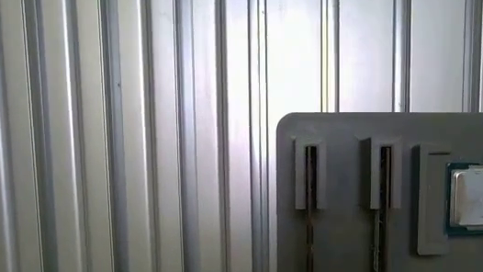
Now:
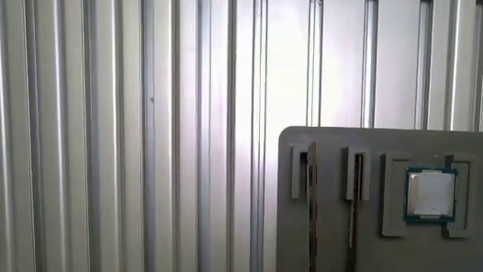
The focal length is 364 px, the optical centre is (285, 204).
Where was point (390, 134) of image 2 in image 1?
[424, 120]
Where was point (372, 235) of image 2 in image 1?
[404, 254]
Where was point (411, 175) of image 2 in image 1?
[455, 172]
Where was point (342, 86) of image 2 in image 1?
[359, 59]
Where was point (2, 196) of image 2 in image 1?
out of view
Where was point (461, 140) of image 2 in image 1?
out of view
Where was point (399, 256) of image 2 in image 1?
out of view
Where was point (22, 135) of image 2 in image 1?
out of view
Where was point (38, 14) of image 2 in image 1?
out of view
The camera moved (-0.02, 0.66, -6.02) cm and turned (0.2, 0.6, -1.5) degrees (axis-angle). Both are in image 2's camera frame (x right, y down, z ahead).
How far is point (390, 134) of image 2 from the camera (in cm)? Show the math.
In image 1: (424, 120)
Lens distortion: small
Without the rotation = (424, 120) rotated by (-0.2, -0.6, 1.5) degrees = (422, 125)
Parallax in x = 422 - 390 = 32 px
Pixels from centre = 422 - 285 = 137 px
Depth = (focal length × move right - pixels from centre × move ahead) / parallax = (364 × (-0.02) - 137 × (-6.02)) / 32 = (-7.28 - (-824.74)) / 32 = 817.46 / 32 = 25.5 cm
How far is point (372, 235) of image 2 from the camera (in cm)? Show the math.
In image 1: (404, 254)
Lens distortion: small
Without the rotation = (404, 254) rotated by (-0.2, -0.6, 1.5) degrees = (398, 258)
Parallax in x = 398 - 372 = 26 px
Pixels from centre = 398 - 285 = 113 px
Depth = (focal length × move right - pixels from centre × move ahead) / parallax = (364 × (-0.02) - 113 × (-6.02)) / 26 = (-7.28 - (-680.26)) / 26 = 672.98 / 26 = 25.9 cm
